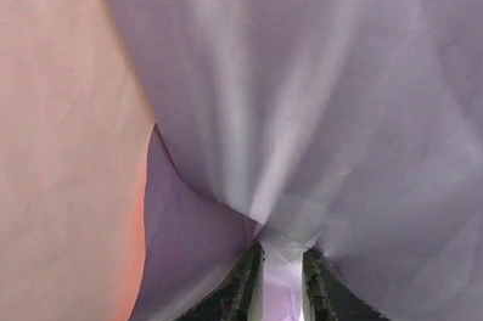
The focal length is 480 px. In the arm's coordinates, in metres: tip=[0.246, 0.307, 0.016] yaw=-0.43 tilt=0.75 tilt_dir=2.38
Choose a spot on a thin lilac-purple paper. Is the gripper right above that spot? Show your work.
Thin lilac-purple paper: pixel (430, 93)
Spot straight below the gripper: (295, 248)
Error right in the image ≈ 0.034 m
Error up in the image ≈ 0.064 m
Image right, in the arm's axes = (cos(yaw), sin(yaw)) = (cos(-0.43), sin(-0.43)) = (0.909, -0.417)
Image up, in the arm's axes = (-sin(yaw), cos(yaw)) = (0.417, 0.909)
Move = error right × image right + error up × image up = 0.034 × (0.909, -0.417) + 0.064 × (0.417, 0.909) = (0.058, 0.044) m
Goal = tip + move = (0.246, 0.307) + (0.058, 0.044) = (0.304, 0.351) m
Length of the move = √(0.058² + 0.044²) = 0.073 m
Lined up (within 0.02 m)? 0.073 ≥ 0.02, so no
